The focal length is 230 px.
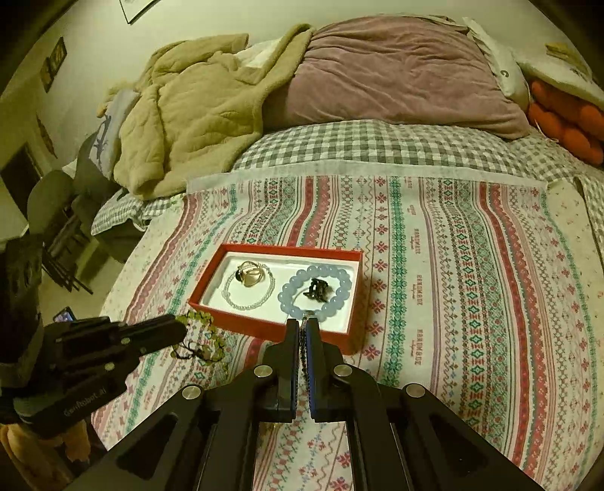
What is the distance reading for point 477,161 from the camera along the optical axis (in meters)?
0.321

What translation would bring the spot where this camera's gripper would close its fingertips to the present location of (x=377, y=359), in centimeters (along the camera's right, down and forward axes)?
(7.3, 5.7, 8.2)

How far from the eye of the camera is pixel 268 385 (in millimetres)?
75

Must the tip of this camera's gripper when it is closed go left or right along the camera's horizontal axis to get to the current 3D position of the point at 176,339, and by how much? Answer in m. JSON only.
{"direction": "left", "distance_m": 0.091}

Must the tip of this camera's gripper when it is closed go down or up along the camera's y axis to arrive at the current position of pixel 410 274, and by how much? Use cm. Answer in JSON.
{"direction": "up", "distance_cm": 2.6}

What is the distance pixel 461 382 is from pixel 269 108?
72.0cm

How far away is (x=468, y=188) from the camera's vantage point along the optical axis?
30.0cm

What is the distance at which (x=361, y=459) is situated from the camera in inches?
1.65

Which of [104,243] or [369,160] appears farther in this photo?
[104,243]

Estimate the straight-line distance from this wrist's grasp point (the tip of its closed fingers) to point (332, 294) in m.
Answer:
0.108

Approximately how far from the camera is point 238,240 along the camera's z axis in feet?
1.196

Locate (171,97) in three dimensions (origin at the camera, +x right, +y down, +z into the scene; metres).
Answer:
(-0.474, -0.608, 0.577)

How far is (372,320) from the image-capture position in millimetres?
243

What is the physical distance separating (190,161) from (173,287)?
1.350ft

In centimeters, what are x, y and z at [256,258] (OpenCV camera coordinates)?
(-5.7, -0.9, 28.1)

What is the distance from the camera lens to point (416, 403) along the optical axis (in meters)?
0.059

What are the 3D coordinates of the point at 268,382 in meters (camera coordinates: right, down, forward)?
(-0.012, 0.041, 0.075)

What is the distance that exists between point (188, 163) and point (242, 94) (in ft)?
0.824

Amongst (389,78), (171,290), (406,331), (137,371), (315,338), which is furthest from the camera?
(389,78)

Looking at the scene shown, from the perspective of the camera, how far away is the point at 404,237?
293mm

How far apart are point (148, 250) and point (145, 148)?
0.350 meters

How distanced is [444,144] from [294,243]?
1.209 feet

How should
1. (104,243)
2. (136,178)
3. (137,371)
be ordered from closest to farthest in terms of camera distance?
(137,371) < (136,178) < (104,243)

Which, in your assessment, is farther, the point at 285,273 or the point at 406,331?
the point at 285,273

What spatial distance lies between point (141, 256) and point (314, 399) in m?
0.558

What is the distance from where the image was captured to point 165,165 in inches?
23.28

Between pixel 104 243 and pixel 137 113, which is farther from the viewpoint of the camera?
pixel 104 243
